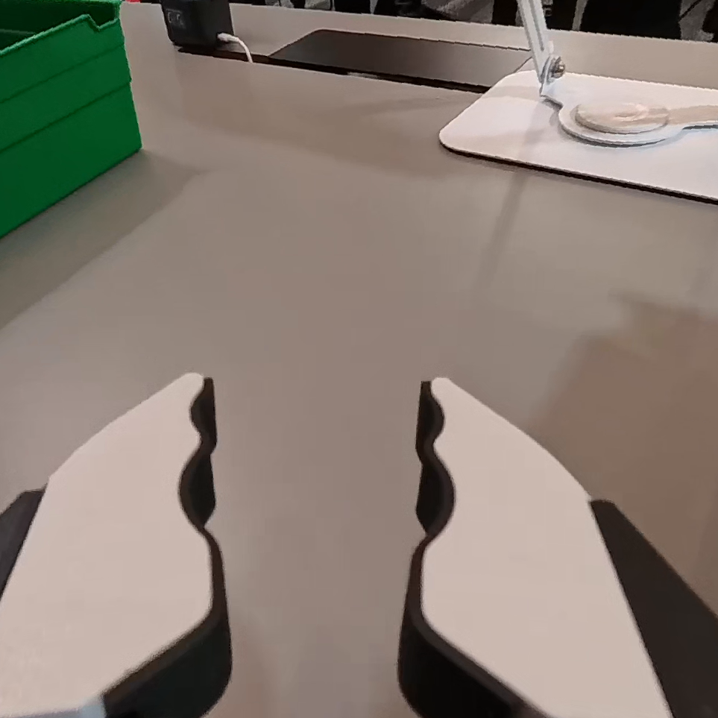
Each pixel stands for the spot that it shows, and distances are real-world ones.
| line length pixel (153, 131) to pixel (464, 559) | 542 mm. |
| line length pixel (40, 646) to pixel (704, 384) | 288 mm. |
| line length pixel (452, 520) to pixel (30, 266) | 381 mm. |
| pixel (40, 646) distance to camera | 64 mm. |
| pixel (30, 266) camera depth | 382 mm. |
